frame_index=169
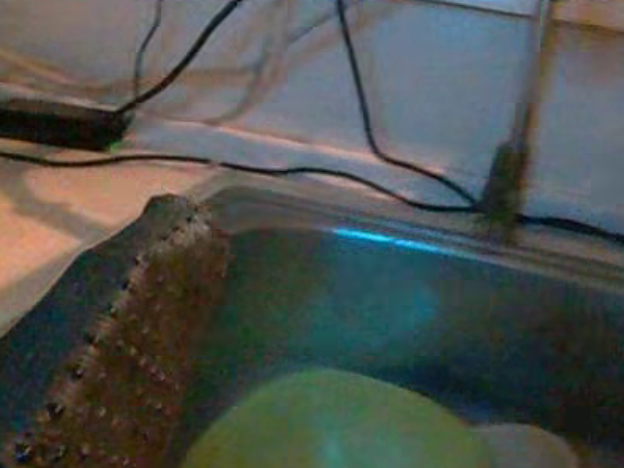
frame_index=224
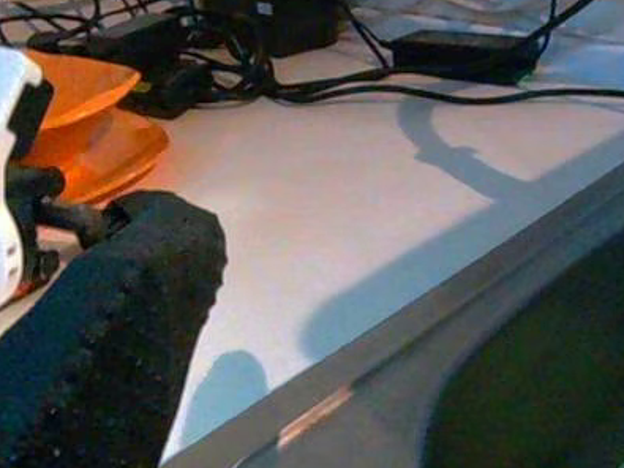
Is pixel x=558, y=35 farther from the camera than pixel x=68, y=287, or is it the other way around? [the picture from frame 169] pixel x=558, y=35
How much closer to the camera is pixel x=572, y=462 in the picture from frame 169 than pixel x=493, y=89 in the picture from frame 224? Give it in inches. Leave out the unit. 3.6
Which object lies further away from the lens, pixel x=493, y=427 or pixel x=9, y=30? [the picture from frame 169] pixel x=9, y=30
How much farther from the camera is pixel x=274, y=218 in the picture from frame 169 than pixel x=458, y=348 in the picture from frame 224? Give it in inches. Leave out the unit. 11.7
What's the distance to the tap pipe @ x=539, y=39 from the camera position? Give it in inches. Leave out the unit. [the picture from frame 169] 19.2
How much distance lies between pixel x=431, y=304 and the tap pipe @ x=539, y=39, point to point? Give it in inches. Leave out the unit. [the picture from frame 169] 9.5
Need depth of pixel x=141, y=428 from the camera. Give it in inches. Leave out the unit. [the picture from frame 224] 3.0
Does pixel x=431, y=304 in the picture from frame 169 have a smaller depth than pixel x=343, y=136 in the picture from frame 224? no
